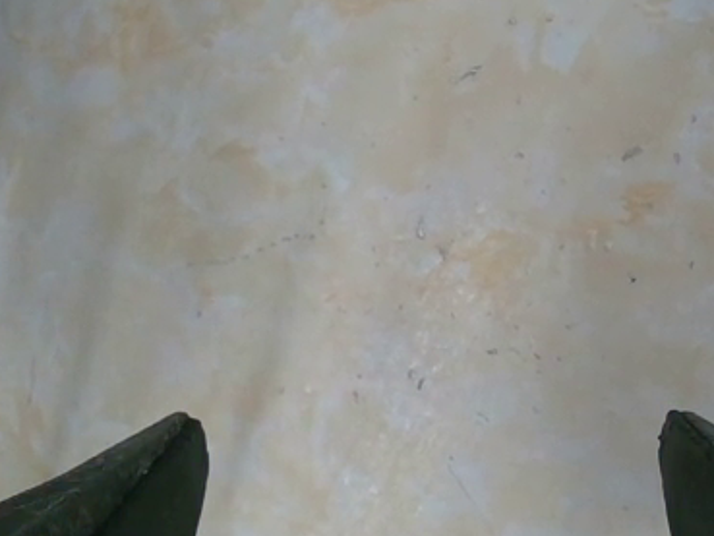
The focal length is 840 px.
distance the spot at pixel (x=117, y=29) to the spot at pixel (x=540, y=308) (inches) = 8.8
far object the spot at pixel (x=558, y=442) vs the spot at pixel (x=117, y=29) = spot at pixel (x=117, y=29)
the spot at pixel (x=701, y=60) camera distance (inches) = 9.0
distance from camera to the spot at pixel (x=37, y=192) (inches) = 15.0
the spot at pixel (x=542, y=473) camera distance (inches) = 9.4
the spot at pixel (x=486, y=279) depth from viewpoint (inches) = 10.1
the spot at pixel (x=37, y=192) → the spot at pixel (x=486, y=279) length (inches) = 8.6
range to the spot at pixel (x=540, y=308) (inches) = 9.7
